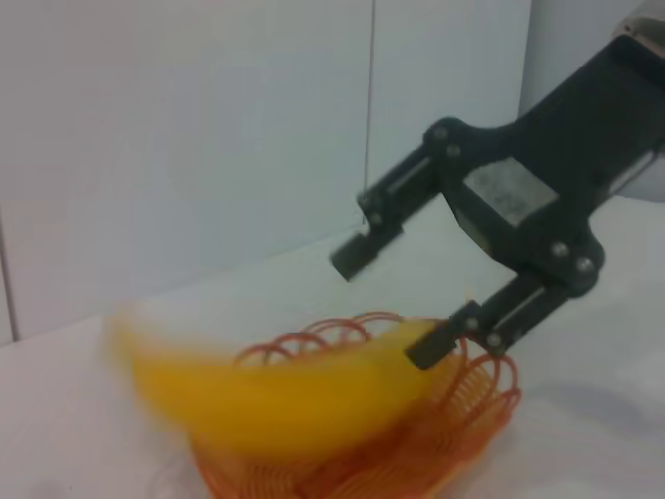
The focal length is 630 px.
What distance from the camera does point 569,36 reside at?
35.10 inches

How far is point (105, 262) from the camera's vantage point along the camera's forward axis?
47.2cm

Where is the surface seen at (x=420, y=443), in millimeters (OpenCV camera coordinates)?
(48, 96, 321)

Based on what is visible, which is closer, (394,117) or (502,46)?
(394,117)

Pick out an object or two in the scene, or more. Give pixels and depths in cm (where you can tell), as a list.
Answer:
- basket [457,416]: 33.5 cm
- banana [282,400]

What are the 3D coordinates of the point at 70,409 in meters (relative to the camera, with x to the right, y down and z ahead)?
(-0.146, 0.090, 0.365)

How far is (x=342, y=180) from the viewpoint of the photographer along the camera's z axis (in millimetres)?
666

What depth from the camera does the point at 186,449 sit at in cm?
33.2

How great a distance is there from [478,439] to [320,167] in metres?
0.385

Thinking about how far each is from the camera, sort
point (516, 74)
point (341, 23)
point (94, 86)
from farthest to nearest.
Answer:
point (516, 74), point (341, 23), point (94, 86)

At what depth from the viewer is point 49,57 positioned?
0.403 meters

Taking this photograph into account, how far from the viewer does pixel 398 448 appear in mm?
316

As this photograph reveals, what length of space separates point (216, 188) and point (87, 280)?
0.131 metres

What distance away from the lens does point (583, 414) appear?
0.369 metres

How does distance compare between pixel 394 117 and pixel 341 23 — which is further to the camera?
pixel 394 117

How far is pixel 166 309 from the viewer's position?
0.492m

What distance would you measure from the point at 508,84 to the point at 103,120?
63.9 cm

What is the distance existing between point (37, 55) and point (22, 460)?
24.1cm
